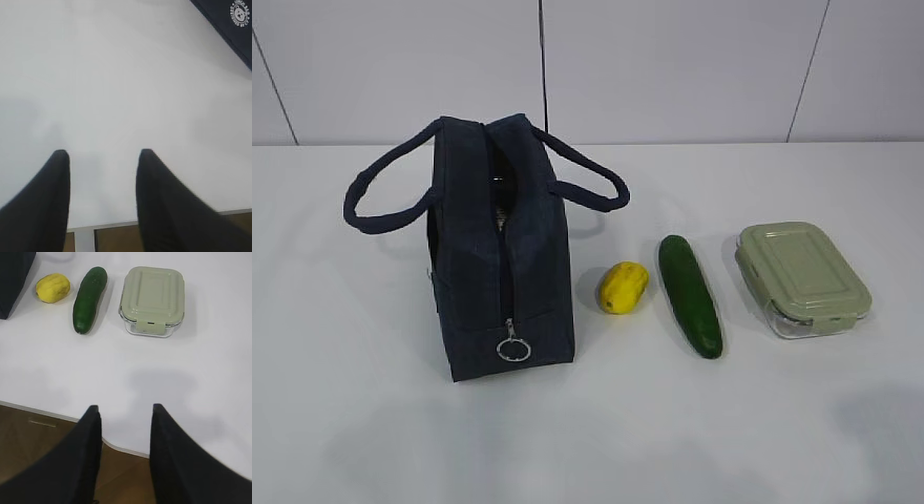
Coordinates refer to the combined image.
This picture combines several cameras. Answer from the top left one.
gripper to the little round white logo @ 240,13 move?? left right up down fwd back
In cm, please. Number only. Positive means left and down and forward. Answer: -17.8, -1.9, 30.8
